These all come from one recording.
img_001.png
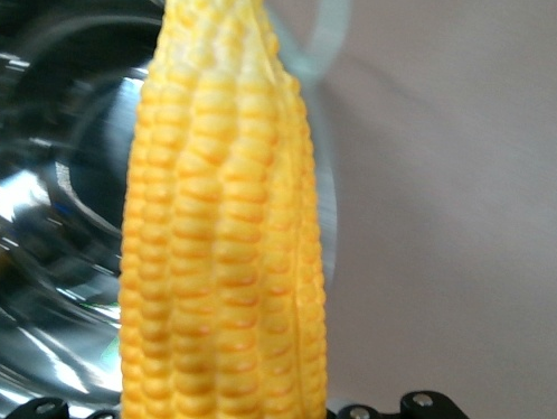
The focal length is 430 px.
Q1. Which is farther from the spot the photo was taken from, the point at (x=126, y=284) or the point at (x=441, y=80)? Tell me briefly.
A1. The point at (x=441, y=80), by depth.

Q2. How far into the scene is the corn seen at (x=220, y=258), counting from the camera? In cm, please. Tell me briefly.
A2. 8.1 centimeters.

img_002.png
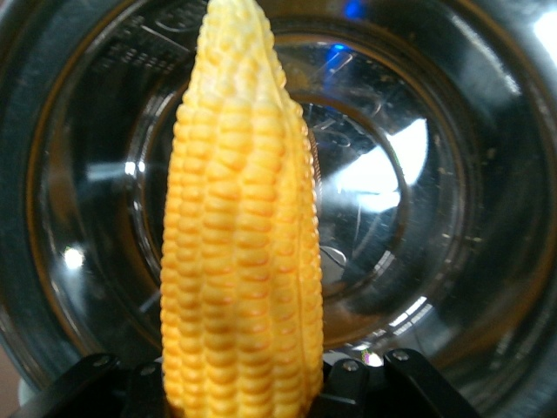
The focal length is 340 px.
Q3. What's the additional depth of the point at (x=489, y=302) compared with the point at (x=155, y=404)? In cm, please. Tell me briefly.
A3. The point at (x=489, y=302) is farther by 11.0 centimeters.

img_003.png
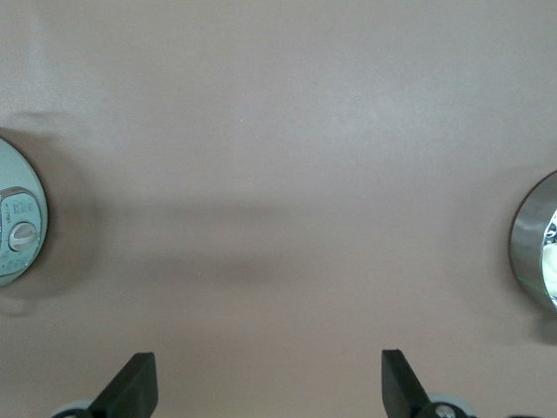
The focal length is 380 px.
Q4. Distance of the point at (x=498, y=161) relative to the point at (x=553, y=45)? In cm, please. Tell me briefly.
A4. Close to 17.0 centimeters.

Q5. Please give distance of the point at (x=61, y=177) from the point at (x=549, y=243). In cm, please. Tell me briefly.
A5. About 73.6 centimeters, straight-line.

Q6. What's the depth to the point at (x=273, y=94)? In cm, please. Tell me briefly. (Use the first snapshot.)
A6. 8.4 centimeters from the camera.

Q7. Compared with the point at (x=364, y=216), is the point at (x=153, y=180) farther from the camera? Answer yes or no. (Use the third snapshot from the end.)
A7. no

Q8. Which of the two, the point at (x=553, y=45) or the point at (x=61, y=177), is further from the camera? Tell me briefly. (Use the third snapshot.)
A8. The point at (x=61, y=177), I'd say.

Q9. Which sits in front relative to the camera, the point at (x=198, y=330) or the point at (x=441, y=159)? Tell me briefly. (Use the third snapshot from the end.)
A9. The point at (x=198, y=330), it seems.

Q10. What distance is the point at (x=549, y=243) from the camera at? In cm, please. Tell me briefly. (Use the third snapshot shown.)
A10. I'd estimate 53.7 centimeters.

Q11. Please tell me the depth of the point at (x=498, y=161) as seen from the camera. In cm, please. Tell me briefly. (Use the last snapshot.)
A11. About 53.8 centimeters from the camera.

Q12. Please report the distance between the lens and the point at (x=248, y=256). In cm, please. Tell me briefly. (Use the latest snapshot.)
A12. Around 59.0 centimeters.

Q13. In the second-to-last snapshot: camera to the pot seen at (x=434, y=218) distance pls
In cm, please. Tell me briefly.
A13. Estimated at 21.7 centimeters.

